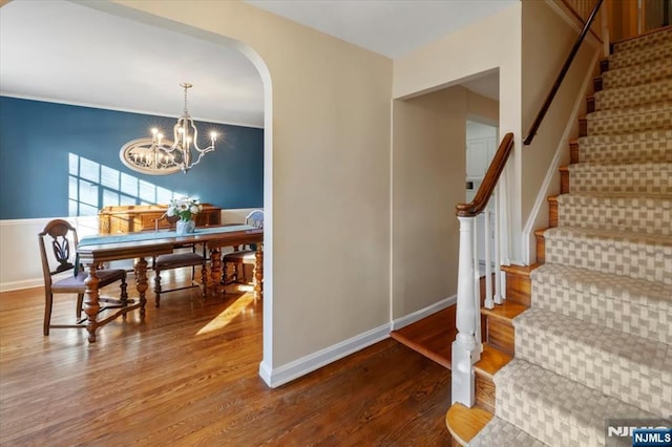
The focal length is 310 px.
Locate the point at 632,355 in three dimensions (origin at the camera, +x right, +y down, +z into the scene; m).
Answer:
(1.22, 0.54, 1.29)

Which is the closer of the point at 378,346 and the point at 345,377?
the point at 345,377

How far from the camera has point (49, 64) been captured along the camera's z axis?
10.0ft

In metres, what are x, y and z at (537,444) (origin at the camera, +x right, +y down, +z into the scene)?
(0.84, 0.93, 1.32)

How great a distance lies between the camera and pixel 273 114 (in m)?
1.99

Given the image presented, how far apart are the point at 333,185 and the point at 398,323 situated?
4.69 ft

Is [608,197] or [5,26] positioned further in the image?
[5,26]

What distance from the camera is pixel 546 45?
215cm

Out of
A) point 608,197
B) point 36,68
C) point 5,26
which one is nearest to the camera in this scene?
point 608,197

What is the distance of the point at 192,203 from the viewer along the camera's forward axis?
3.79 meters

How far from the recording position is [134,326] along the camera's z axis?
9.68 ft

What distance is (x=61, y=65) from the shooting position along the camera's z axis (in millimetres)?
3074

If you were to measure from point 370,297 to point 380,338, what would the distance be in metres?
0.39

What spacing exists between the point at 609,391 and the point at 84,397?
281 cm

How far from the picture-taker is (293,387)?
2.06m

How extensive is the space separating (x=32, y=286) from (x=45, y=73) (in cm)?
276

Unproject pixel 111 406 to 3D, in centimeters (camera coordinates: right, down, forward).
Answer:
(-133, 109, 187)

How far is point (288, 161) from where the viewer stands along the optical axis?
2.07 meters

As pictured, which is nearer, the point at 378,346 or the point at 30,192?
the point at 378,346

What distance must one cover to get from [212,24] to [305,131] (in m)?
0.78

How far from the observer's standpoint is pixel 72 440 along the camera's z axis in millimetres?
1623

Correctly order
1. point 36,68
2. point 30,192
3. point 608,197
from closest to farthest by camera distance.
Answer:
point 608,197, point 36,68, point 30,192

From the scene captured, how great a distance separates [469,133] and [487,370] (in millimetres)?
4394
